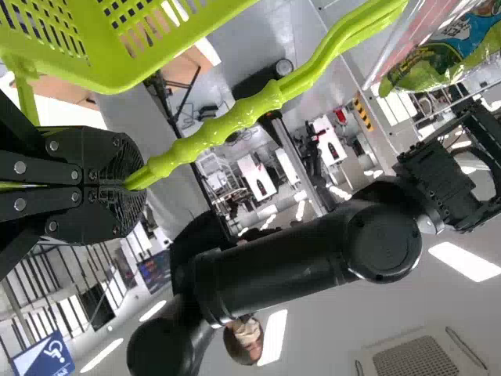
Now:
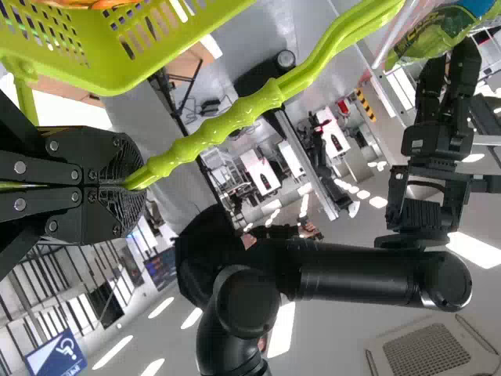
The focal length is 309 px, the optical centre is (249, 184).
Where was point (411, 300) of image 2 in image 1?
moved
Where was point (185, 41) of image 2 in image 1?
moved
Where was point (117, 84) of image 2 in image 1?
moved
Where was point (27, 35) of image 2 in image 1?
moved
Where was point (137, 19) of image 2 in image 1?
moved
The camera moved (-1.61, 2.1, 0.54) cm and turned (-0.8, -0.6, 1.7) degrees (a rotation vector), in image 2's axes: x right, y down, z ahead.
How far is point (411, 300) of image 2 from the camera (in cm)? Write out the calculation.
Same point in image 1: it moved, so can't triangulate
Depth: about 41.0 cm
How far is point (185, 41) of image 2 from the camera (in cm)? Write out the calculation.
Same point in image 1: it moved, so can't triangulate
Depth: about 36.2 cm
